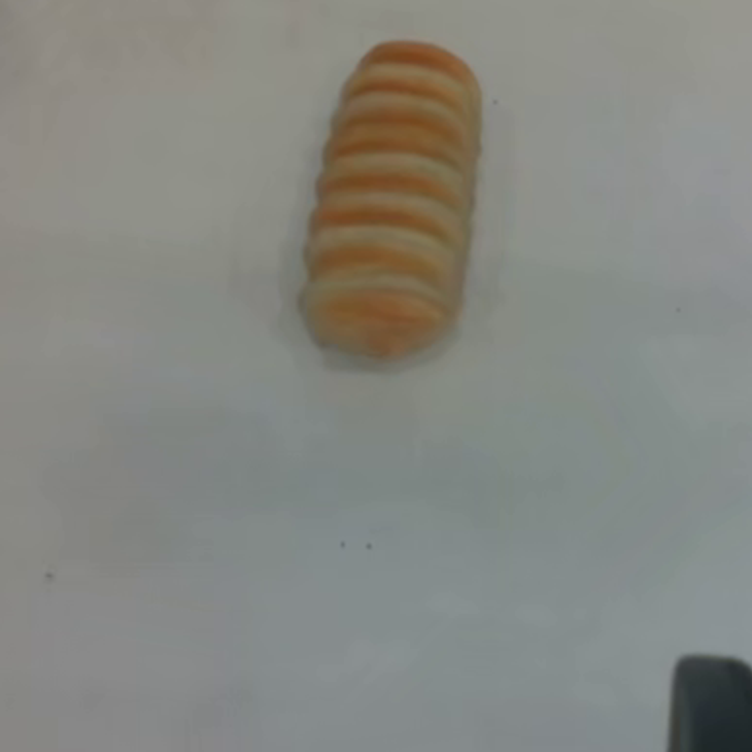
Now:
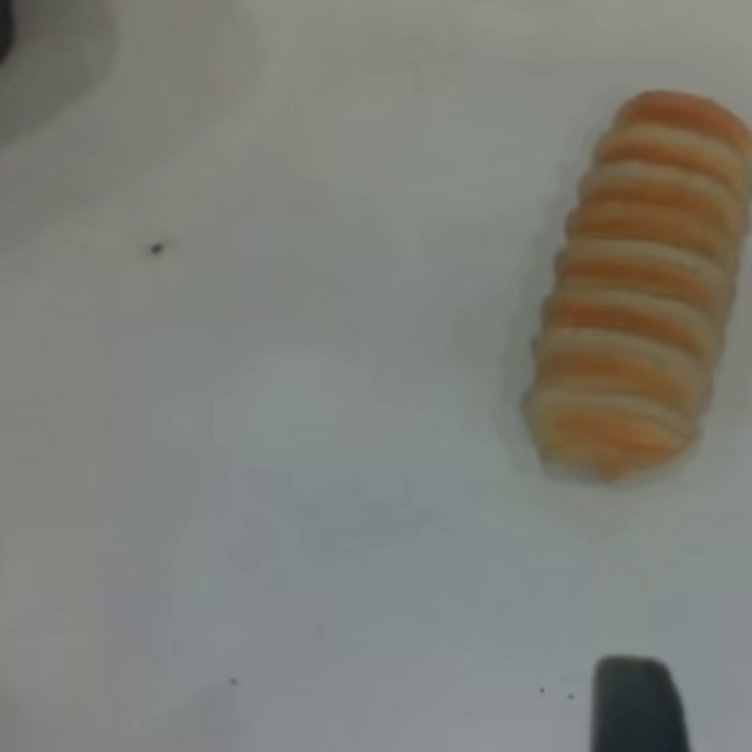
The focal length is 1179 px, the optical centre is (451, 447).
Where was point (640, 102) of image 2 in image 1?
[377, 50]
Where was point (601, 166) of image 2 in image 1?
[348, 101]
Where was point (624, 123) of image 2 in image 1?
[364, 67]
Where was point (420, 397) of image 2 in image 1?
[208, 317]
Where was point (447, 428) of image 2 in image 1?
[236, 340]
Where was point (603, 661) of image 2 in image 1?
[394, 515]
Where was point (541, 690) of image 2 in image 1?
[342, 548]
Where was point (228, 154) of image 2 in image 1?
[8, 131]
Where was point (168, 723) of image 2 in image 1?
out of view
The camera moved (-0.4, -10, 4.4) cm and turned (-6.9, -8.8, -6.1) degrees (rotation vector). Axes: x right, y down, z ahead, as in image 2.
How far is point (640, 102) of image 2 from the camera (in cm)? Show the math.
Same point in image 1: (377, 50)
Lens distortion: small
Corrected for the turn = (377, 50) rotated by (6.9, 8.8, 6.1) degrees = (612, -114)
Disparity in y = -114 - 102 = -216 px
Pixels from centre = -114 - 447 = -561 px
Depth = (focal length · move down - pixels from centre · move ahead) / disparity = (1179 · (-10) - (-561) · 4.4) / (-216) = (-11790 - (-2468.4)) / (-216) = -9321.6 / (-216) = 43.2 cm
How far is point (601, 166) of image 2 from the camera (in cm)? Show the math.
Same point in image 1: (348, 101)
Lens distortion: small
Corrected for the turn = (348, 101) rotated by (6.9, 8.8, 6.1) degrees = (576, -60)
Disparity in y = -60 - 166 = -226 px
Pixels from centre = -60 - 447 = -507 px
Depth = (focal length · move down - pixels from centre · move ahead) / disparity = (1179 · (-10) - (-507) · 4.4) / (-226) = (-11790 - (-2230.8)) / (-226) = -9559.2 / (-226) = 42.3 cm
